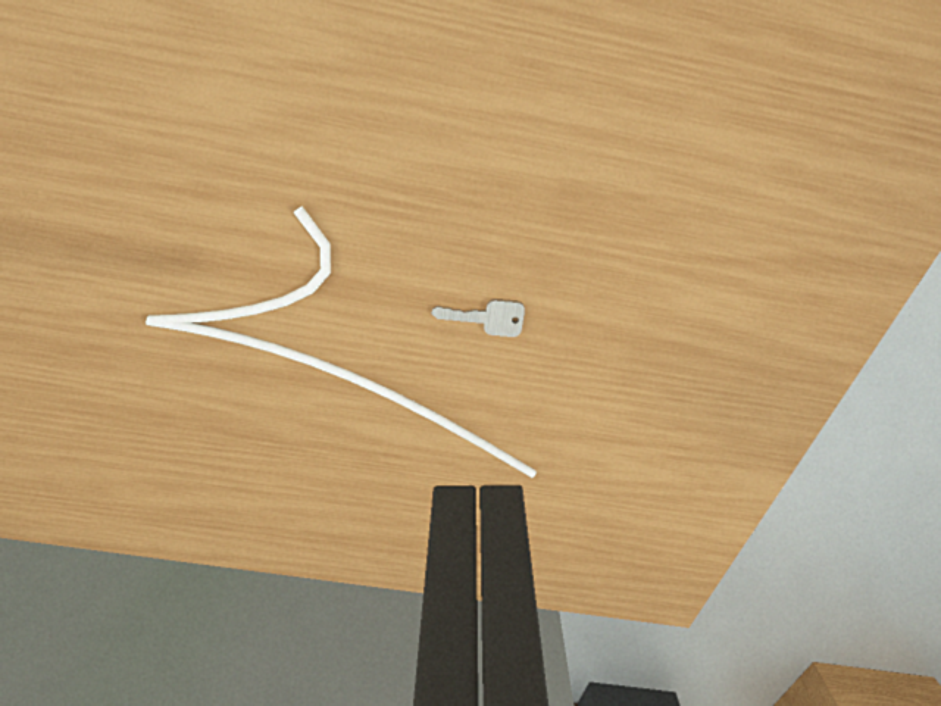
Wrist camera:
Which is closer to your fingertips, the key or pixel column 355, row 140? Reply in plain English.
Weighing the key against pixel column 355, row 140, the one closer to the hand is the key.
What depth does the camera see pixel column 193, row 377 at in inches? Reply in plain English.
The distance from the camera to pixel column 193, row 377 comes out to 10.9 inches.
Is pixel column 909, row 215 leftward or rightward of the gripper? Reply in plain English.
From the hand's current position, pixel column 909, row 215 is to the right.
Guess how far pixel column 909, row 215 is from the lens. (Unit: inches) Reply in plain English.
Measured from the camera, pixel column 909, row 215 is 9.1 inches away.
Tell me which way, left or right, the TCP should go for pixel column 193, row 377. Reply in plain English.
Aligning the TCP with pixel column 193, row 377 requires a shift to the left.
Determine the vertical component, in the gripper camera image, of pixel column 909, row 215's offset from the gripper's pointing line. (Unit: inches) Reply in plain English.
In the gripper's frame, pixel column 909, row 215 sits relative to its pointing line, up or down, at 1.7 inches up.
